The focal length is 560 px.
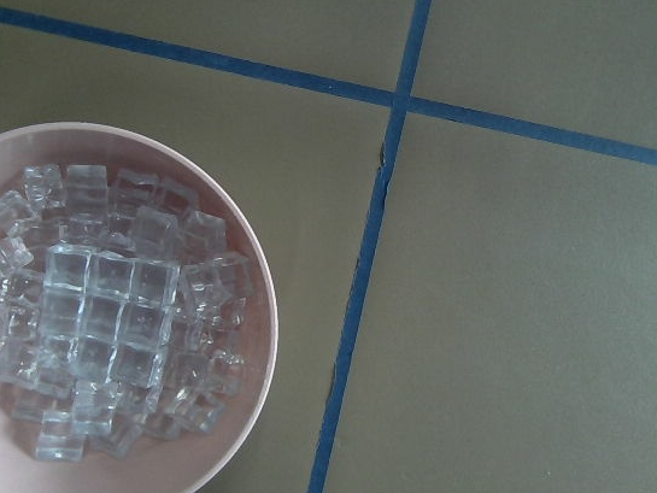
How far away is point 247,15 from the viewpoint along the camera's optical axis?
362 millimetres

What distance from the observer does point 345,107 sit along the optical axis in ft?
1.203

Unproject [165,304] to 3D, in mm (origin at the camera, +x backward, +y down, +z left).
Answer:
(-313, 32, 91)

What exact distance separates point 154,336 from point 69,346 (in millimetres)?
49

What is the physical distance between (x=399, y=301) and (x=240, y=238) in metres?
0.125

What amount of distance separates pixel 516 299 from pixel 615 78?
16.0 cm

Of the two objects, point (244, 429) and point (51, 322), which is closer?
point (244, 429)

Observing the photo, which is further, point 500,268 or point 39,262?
point 500,268

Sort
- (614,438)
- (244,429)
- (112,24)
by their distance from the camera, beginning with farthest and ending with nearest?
1. (614,438)
2. (112,24)
3. (244,429)

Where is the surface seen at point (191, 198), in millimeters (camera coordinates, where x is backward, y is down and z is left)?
(-323, -28, 80)

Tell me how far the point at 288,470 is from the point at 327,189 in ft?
0.626

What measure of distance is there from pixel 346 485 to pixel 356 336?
0.101m

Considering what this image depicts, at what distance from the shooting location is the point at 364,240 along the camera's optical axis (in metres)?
0.372

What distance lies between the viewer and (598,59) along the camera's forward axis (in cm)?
36.9

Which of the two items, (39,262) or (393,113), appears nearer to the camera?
(39,262)

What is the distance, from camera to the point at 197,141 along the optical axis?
365 millimetres

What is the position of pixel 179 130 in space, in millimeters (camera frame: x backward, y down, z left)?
(-364, -76, 98)

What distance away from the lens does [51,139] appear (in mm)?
281

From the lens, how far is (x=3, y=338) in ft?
1.054

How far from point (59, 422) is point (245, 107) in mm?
222

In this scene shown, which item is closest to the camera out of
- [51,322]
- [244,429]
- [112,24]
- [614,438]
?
[244,429]

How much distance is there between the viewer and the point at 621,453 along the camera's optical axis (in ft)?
1.260

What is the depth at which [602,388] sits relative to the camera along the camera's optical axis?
38.1 cm
